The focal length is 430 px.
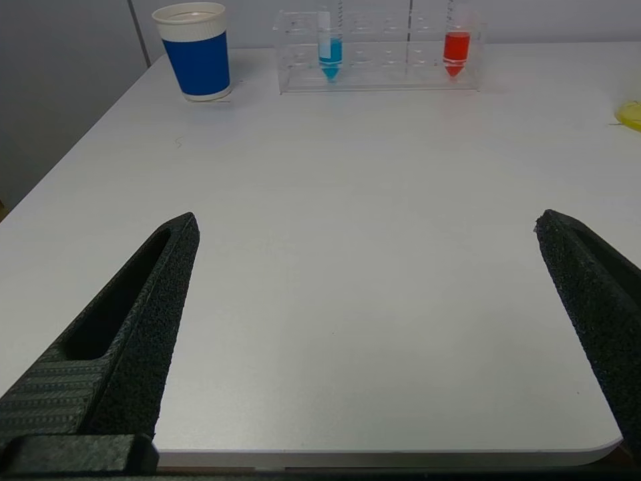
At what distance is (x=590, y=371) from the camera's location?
0.23 m

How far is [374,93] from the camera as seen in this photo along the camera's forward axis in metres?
0.52

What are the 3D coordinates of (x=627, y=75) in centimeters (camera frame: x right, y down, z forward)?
(39.8, -21.4, 53.5)

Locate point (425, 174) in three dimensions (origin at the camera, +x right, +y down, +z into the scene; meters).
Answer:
(0.096, -0.060, 0.387)

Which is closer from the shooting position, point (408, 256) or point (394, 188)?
point (408, 256)

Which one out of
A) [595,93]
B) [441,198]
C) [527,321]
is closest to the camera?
[527,321]

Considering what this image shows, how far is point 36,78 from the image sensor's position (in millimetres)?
760

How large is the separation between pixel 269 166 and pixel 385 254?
0.516ft

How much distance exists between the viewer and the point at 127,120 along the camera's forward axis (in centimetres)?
49.6

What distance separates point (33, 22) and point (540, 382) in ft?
2.78

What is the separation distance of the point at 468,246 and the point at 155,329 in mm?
266

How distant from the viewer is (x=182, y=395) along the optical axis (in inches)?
9.55

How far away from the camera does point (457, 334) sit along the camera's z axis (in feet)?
0.85

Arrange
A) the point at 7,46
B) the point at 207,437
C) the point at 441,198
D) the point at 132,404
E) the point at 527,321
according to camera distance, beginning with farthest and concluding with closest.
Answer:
the point at 7,46 → the point at 441,198 → the point at 527,321 → the point at 207,437 → the point at 132,404

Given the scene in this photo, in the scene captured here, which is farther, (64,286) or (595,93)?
(595,93)

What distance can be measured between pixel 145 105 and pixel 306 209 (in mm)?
293

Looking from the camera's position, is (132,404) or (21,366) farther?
(21,366)

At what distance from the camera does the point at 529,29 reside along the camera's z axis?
0.63m

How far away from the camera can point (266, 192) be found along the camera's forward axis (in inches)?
14.90

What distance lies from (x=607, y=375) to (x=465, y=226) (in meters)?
0.25

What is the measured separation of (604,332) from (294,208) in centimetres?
28.8

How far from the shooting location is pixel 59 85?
767 millimetres

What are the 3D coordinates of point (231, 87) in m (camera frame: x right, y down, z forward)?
(-0.113, -0.196, 0.553)
